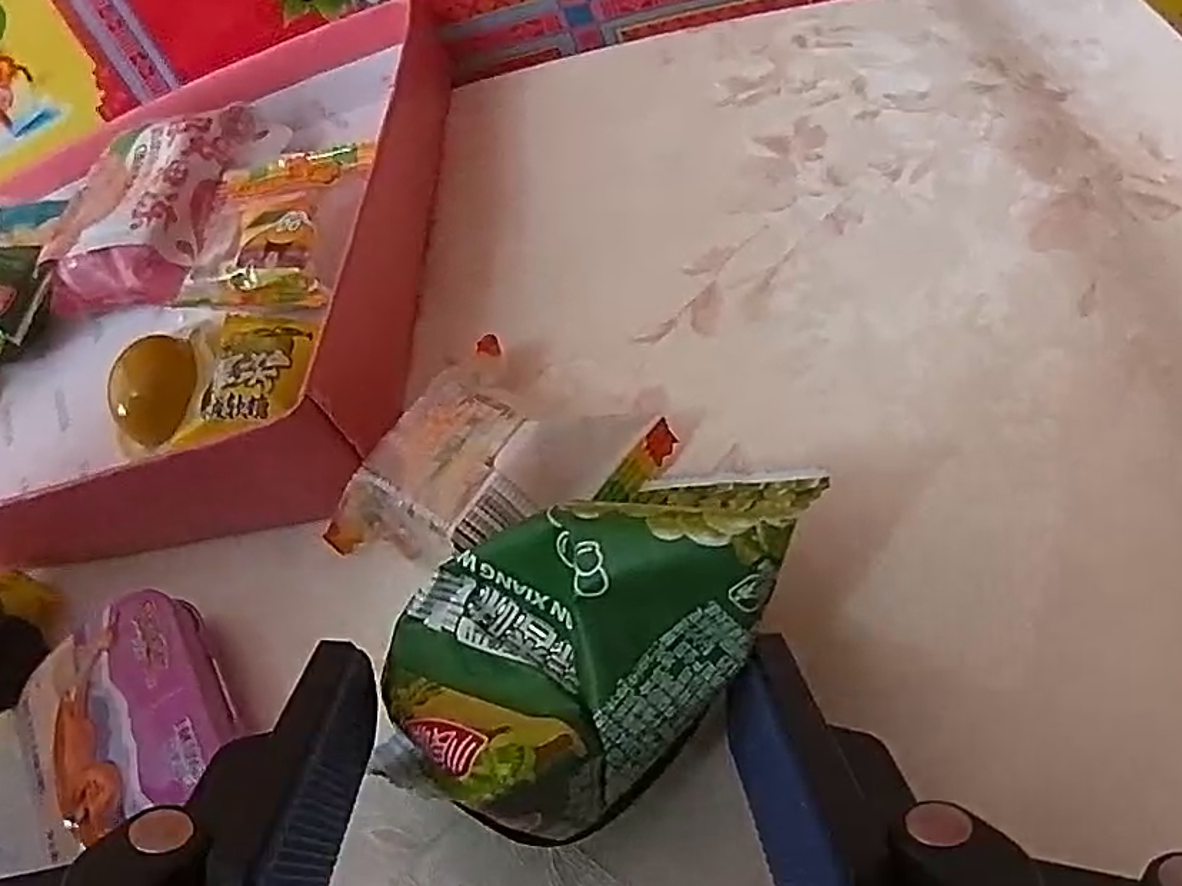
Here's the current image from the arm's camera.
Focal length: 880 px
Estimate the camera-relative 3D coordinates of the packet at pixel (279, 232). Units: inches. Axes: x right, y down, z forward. (-2.7, -1.9, 8.0)
